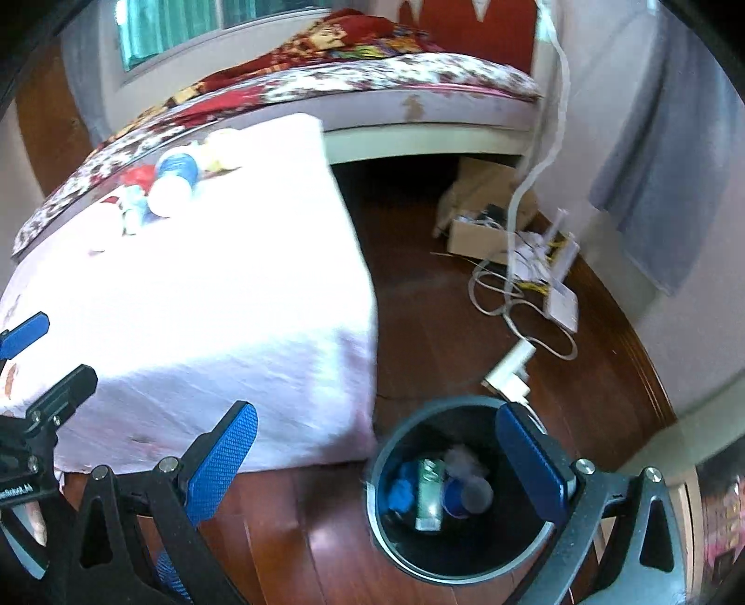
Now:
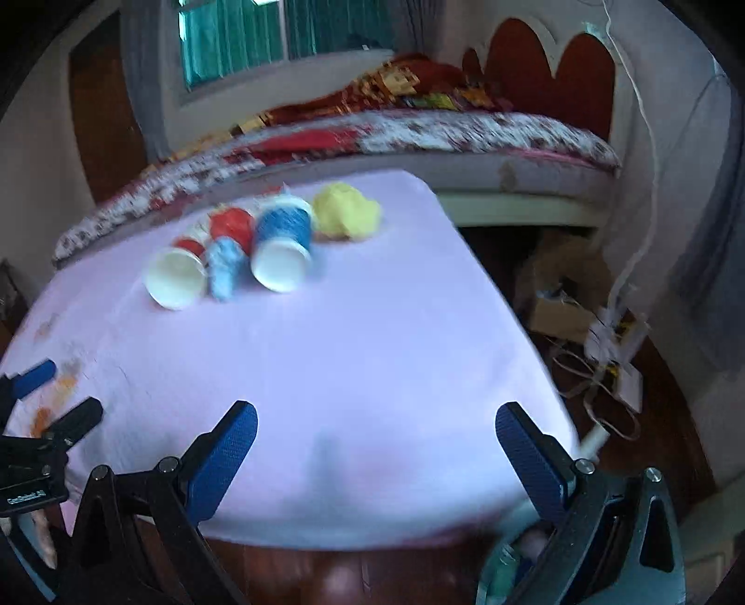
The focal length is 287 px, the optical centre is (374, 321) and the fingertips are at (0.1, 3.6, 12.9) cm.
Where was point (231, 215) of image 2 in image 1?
[141, 170]
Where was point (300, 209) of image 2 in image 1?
[184, 153]
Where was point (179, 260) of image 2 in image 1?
[105, 212]
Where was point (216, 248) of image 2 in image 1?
[127, 195]
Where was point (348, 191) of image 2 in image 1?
[227, 133]
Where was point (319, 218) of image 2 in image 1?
[205, 160]
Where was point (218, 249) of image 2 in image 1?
[128, 195]
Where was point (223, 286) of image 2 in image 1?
[133, 223]
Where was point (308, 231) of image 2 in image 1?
[195, 170]
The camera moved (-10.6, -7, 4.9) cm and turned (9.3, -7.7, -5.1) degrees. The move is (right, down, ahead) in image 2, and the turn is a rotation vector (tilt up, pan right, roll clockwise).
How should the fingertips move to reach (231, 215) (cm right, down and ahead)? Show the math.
Same point in image 1: (141, 170)
Lens distortion: too large to triangulate
Depth ~ 27.2 cm
Right of the camera ~ -15.8 cm
Down from the camera ~ -11.6 cm
From the fingertips = (right, down, depth) - fingertips = (-15.8, -11.6, 27.2) - (0.1, 3.6, 12.9) = (-15.9, -15.2, 14.3) cm
Would the fingertips close on that exact spot? no
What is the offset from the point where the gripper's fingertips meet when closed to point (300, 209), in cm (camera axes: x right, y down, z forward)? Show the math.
Same point in image 1: (184, 153)
Lens distortion: too large to triangulate
Depth ~ 27.2 cm
Right of the camera ~ -7.7 cm
Down from the camera ~ -11.5 cm
From the fingertips = (right, down, depth) - fingertips = (-7.7, -11.5, 27.2) - (0.1, 3.6, 12.9) = (-7.8, -15.1, 14.3) cm
Would the fingertips close on that exact spot? no
